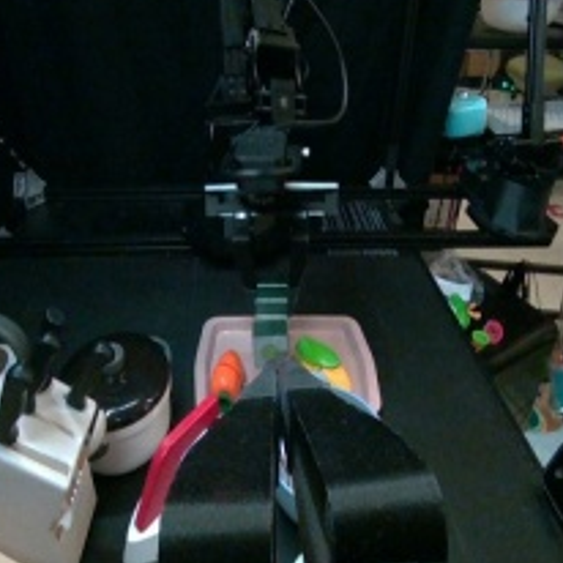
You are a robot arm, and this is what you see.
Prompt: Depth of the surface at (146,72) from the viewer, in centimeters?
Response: About 79.0 centimeters

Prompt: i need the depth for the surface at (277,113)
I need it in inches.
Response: About 16.8 inches

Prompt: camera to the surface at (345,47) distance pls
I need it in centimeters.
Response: About 82.0 centimeters

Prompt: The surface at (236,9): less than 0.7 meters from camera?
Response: Yes

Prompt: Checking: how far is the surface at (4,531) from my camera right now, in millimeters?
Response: About 281 millimeters

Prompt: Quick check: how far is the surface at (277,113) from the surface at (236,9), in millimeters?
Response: About 135 millimeters

